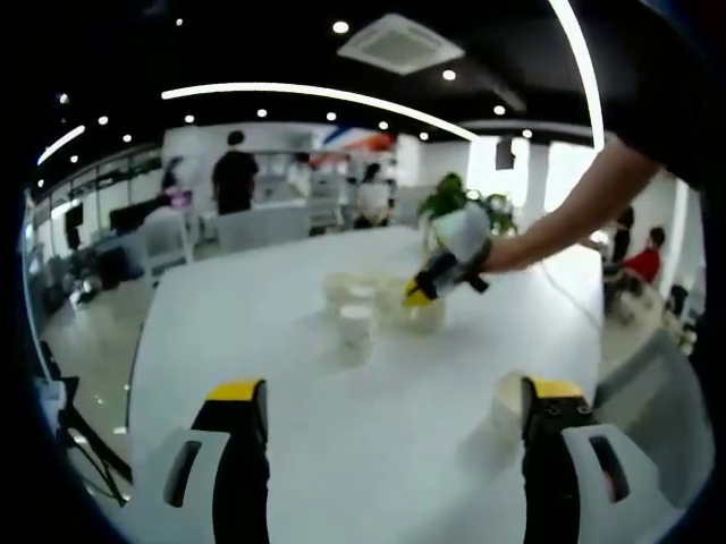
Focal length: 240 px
the spot at pixel (x=355, y=456) camera distance:
219 mm
lens-to-lone cup seen at (x=506, y=402) distance:
208 mm
distant one of the spot at pixel (x=180, y=271), the spot at pixel (x=414, y=414):
The spot at pixel (x=180, y=271)
distance camera to the potted plant seen at (x=454, y=202):
803 mm
the spot at pixel (x=321, y=245) vs the spot at pixel (x=508, y=100) nearer:
The spot at pixel (x=321, y=245)
the spot at pixel (x=402, y=416) depth (from camera):
278 mm
